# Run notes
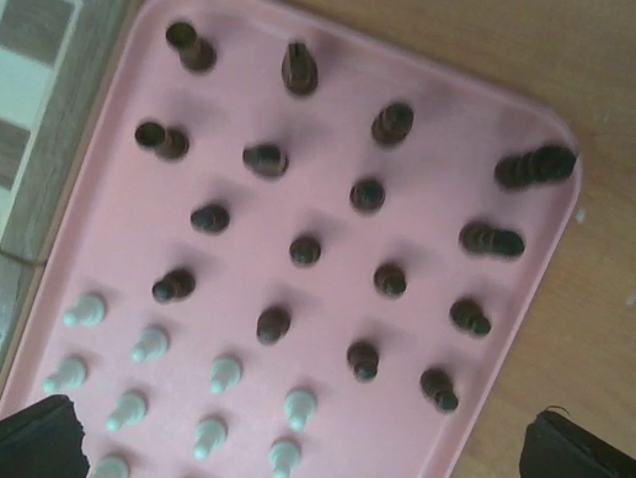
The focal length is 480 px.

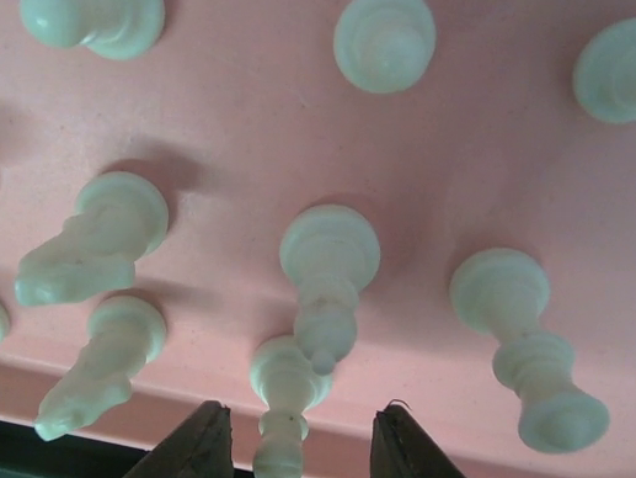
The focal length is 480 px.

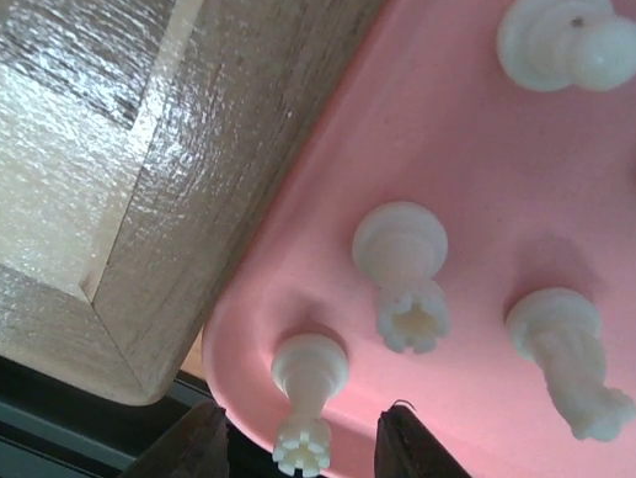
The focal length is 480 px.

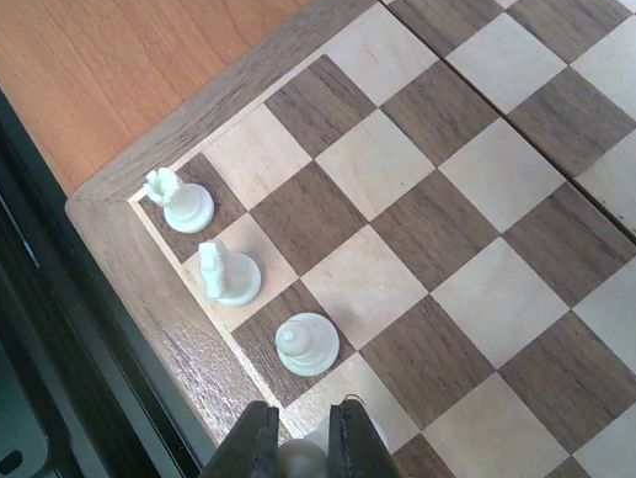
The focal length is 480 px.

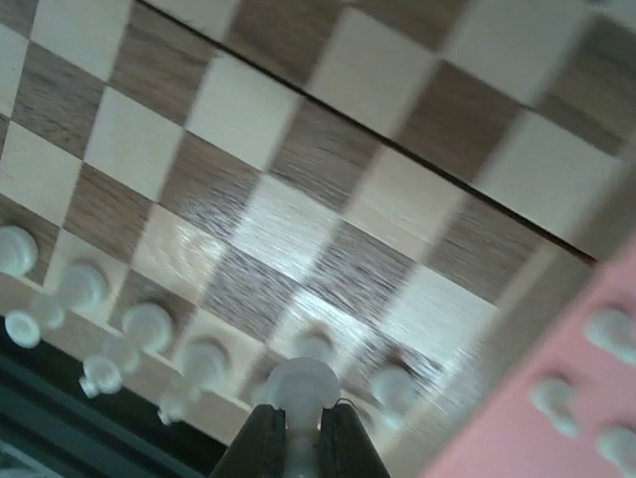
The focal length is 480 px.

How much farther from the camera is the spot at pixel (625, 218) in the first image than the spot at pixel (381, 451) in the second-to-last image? 0.166 m
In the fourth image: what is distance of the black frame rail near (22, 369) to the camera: 0.188 m
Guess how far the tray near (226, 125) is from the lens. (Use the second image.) 0.088 m
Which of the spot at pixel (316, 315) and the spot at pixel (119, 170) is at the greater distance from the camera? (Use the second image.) the spot at pixel (119, 170)
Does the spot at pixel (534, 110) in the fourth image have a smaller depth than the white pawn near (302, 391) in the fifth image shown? no
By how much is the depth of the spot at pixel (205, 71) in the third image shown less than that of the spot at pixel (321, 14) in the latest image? 0.085 m
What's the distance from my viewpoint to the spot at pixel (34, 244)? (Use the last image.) 0.186 m
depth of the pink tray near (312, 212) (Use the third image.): 0.093 m
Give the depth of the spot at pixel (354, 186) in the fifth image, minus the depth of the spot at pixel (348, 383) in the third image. 0.046 m
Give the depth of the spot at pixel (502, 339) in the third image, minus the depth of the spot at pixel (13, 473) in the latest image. -0.160 m
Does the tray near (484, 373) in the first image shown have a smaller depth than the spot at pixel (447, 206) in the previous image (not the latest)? no
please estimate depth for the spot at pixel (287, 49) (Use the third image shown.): 0.060 m
